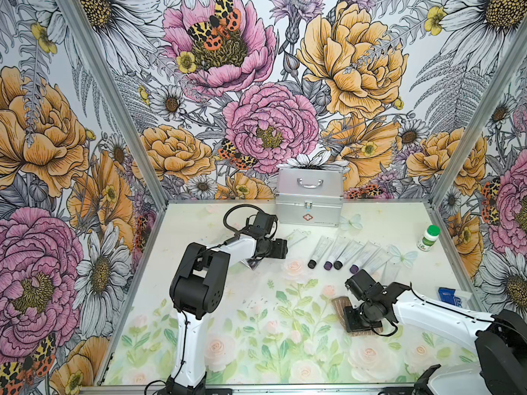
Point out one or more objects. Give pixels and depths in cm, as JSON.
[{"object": "white bottle green cap", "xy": [426, 242], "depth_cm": 103.4}]
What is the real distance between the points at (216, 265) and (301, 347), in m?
0.43
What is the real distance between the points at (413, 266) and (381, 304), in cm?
46.8
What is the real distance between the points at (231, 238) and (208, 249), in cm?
9.2
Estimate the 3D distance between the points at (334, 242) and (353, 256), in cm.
9.1
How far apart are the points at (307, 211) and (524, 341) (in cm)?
74.9
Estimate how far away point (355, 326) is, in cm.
77.2
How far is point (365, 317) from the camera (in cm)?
73.8
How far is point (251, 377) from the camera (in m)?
0.80
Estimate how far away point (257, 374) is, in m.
0.81
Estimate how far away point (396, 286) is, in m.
0.65
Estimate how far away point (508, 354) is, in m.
0.43
